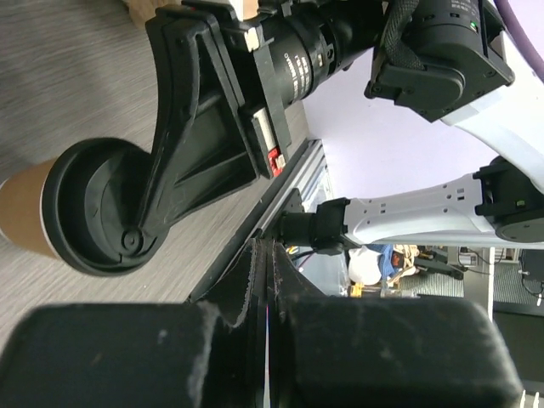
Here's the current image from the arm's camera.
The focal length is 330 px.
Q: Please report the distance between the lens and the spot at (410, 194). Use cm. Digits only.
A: 46.4
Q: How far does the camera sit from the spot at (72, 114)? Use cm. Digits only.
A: 28.2
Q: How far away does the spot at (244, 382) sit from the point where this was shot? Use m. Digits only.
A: 0.062
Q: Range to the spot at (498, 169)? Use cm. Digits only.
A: 38.5
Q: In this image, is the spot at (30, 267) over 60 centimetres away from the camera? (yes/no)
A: No.
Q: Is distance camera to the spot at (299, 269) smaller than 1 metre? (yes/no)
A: Yes.
